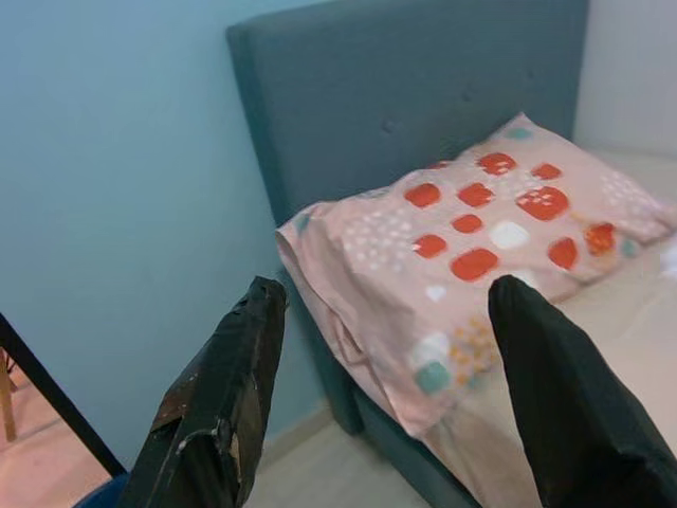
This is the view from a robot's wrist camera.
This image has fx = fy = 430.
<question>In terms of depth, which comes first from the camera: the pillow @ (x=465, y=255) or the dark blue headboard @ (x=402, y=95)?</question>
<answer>the pillow</answer>
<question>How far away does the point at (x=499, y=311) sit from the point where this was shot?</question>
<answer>10.3 centimetres</answer>
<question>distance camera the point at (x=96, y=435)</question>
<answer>75.4 centimetres</answer>
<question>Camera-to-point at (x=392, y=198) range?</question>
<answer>73.1 centimetres</answer>
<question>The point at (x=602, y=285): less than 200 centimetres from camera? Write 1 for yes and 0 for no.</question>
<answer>1</answer>
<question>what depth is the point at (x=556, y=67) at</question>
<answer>100.1 centimetres</answer>
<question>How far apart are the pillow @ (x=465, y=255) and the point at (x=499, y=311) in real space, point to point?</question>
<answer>56.2 centimetres</answer>
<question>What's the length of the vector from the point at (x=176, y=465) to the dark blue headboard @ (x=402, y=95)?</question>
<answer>78.1 centimetres</answer>
